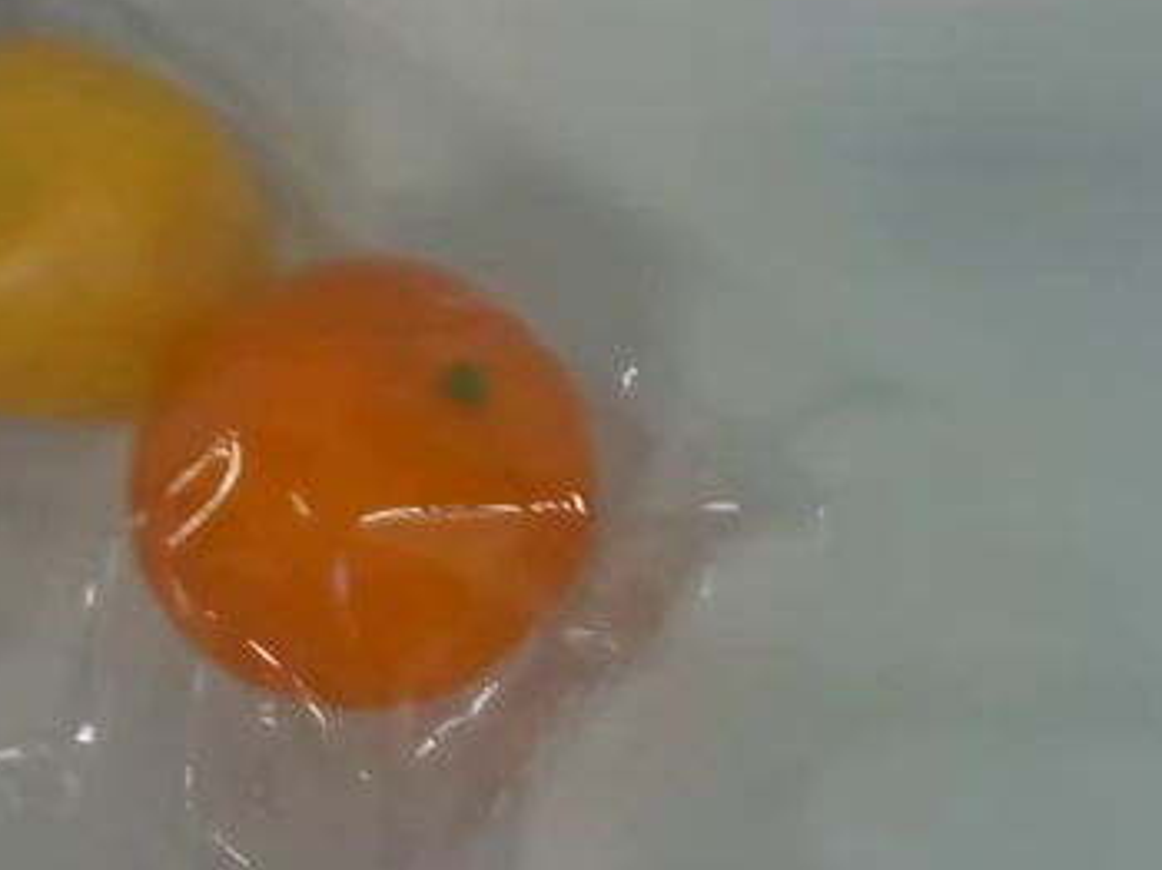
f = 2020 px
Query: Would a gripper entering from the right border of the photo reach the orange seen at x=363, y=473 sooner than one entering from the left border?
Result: no
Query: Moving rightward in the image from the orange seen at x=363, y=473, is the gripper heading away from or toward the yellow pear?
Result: away from
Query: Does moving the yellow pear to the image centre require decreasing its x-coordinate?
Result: no
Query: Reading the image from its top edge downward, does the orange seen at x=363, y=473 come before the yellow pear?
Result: no
